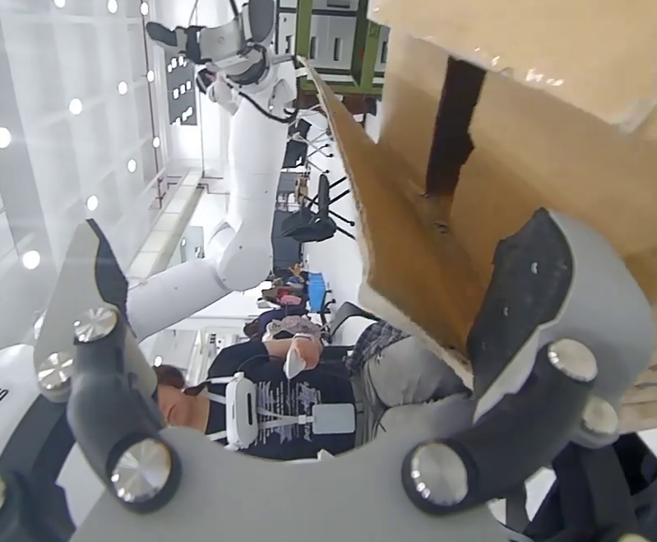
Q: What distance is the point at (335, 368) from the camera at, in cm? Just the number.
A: 117.9
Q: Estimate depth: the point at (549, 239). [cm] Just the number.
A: 8.5
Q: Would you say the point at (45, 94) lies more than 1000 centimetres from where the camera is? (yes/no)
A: no
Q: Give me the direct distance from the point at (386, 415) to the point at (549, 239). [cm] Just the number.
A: 103.1
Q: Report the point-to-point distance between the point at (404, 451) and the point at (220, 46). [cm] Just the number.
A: 48.3
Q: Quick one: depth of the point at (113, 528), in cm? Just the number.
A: 5.8
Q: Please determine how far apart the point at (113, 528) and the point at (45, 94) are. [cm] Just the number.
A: 617.0
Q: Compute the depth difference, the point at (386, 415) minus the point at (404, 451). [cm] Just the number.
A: 97.7
